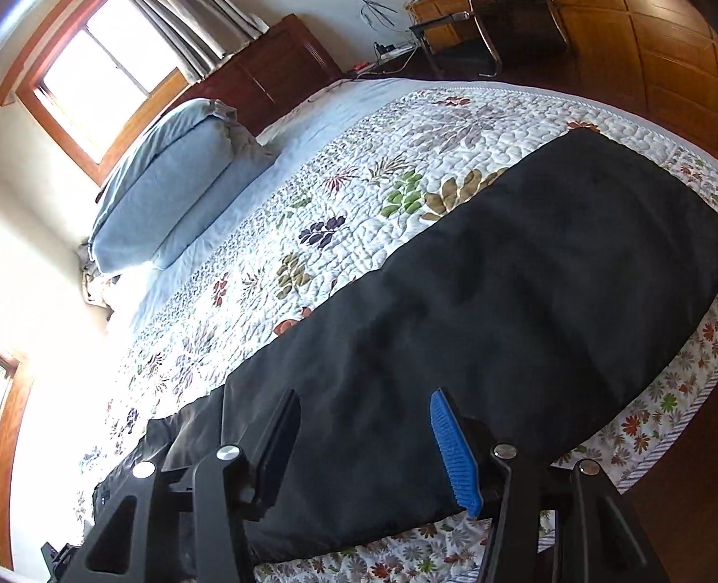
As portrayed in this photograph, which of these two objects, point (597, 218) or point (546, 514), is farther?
point (597, 218)

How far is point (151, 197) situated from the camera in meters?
0.81

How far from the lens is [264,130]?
62.05 inches

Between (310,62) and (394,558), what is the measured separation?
81.44 inches

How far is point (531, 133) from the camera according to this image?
0.29 meters

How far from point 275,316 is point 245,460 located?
30.9cm

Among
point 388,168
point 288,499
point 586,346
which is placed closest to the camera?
point 586,346

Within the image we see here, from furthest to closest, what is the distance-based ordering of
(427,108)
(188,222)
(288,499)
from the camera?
(188,222) > (427,108) > (288,499)

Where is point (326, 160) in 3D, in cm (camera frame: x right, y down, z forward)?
(-7.1, -28.7, 61.4)

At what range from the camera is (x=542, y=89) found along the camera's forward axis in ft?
1.19

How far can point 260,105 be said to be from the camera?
1.50 metres

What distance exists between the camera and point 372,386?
0.21m

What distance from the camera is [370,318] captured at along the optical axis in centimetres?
24.1

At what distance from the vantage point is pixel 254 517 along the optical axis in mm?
58

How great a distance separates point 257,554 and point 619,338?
327mm

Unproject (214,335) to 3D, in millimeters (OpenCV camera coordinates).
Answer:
(-254, 72, 481)

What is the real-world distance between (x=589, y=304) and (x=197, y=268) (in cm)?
86.5

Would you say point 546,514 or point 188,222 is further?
point 188,222

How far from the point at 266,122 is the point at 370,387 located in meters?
1.83

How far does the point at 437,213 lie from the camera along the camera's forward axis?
0.30 m

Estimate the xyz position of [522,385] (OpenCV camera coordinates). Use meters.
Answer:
(0.098, 0.055, 0.154)

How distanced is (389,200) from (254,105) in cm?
165.1

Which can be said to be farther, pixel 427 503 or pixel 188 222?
pixel 188 222
